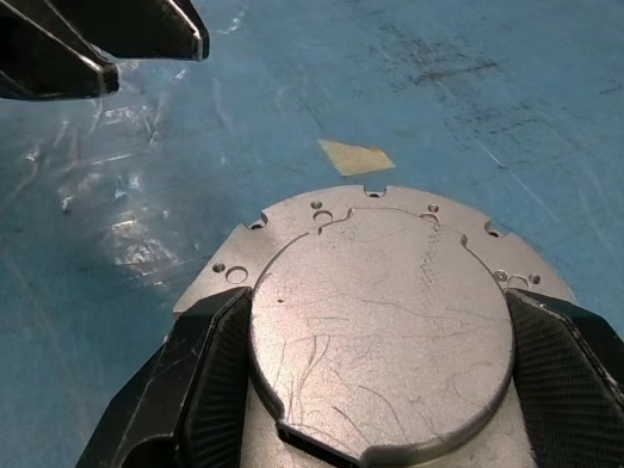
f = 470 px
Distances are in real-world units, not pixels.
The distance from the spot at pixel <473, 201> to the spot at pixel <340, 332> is 11.8 cm.
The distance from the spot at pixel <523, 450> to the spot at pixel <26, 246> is 16.9 cm.
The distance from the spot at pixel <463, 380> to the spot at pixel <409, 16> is 28.1 cm.
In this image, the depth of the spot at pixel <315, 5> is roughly 31.7 cm.
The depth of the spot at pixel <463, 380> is 8.5 cm.
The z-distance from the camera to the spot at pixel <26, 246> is 17.0 cm.
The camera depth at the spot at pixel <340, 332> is 9.2 cm.
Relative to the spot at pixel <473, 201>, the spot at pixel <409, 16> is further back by 11.9 cm.
